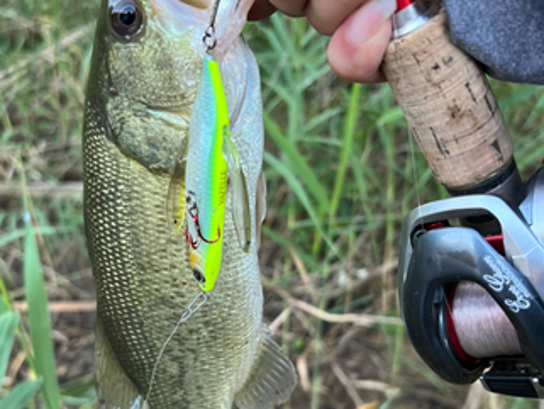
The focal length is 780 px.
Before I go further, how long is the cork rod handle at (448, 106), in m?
From one end to the other, the cork rod handle at (448, 106) is roughly 0.050 metres.

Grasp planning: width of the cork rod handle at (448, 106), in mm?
The cork rod handle at (448, 106) is roughly 27 millimetres across.

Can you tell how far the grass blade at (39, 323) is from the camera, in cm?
Looking through the camera, the grass blade at (39, 323) is about 32.7 centimetres away.

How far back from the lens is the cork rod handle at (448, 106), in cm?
The cork rod handle at (448, 106) has a depth from the camera of 23.4 centimetres.

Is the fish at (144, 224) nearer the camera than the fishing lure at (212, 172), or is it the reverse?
Out of the fish at (144, 224) and the fishing lure at (212, 172), closest to the camera is the fishing lure.

